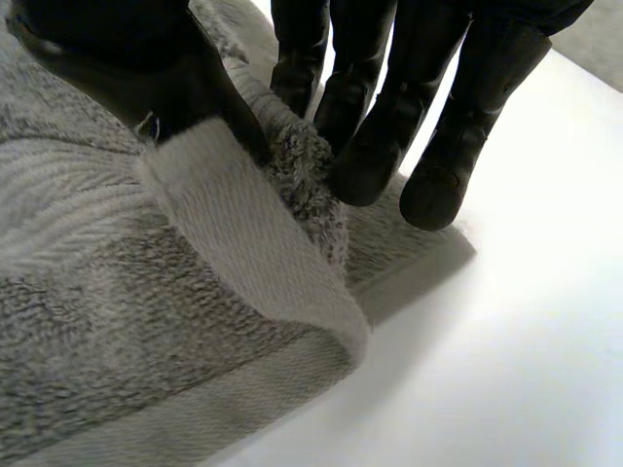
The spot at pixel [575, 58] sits 17.9 inches from the camera.
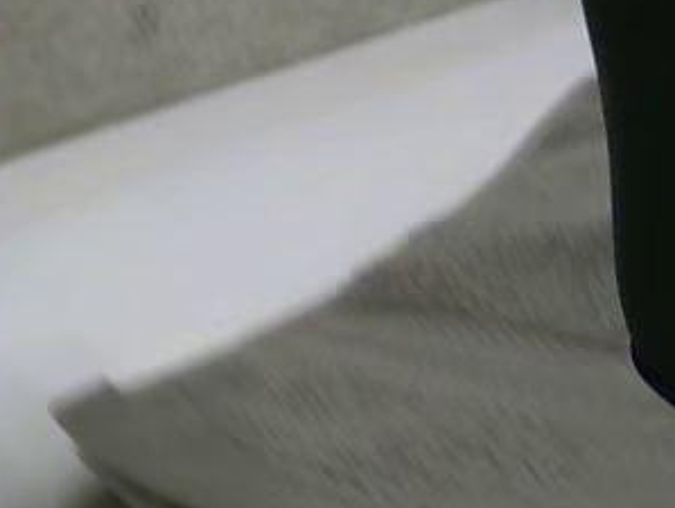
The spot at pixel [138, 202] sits 21.1 inches from the camera.
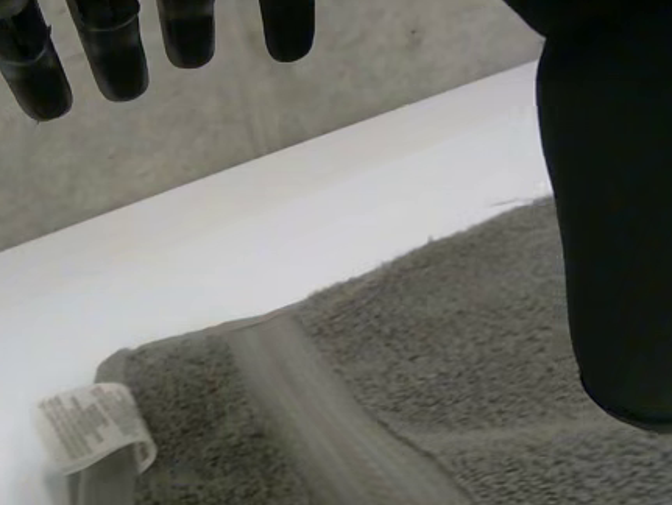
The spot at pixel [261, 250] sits 18.9 inches from the camera.
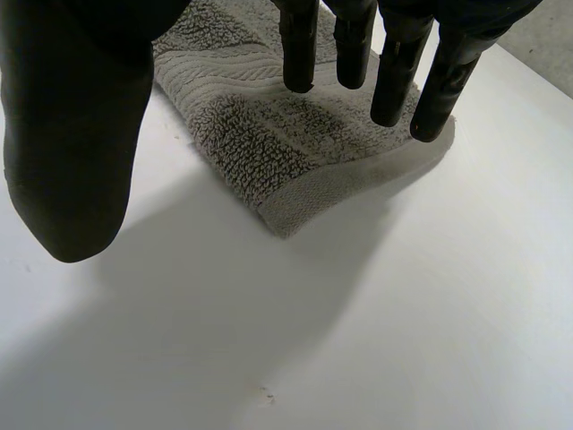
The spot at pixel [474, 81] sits 16.6 inches from the camera.
